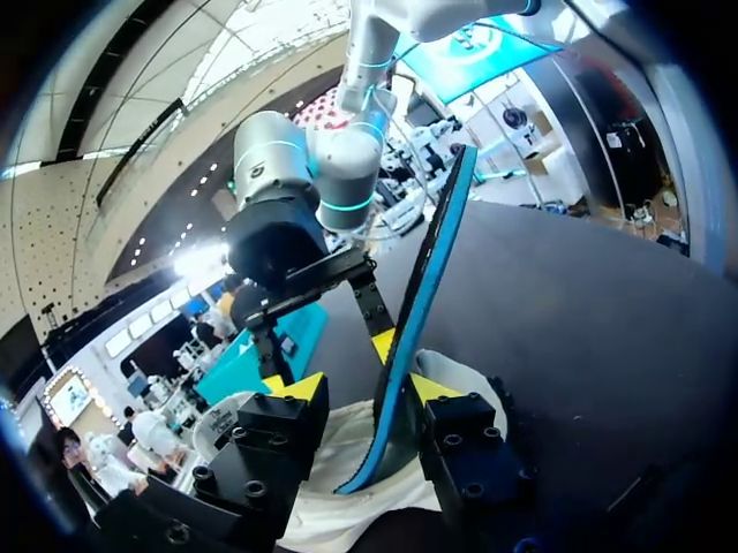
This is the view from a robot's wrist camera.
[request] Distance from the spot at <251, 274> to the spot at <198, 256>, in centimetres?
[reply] 695.6 cm.
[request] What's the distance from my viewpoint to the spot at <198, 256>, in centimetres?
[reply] 546.1 cm.
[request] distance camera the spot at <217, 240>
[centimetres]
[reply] 571.5 cm.
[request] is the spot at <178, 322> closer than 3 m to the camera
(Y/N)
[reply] N.
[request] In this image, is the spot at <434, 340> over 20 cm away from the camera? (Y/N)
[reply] Y.
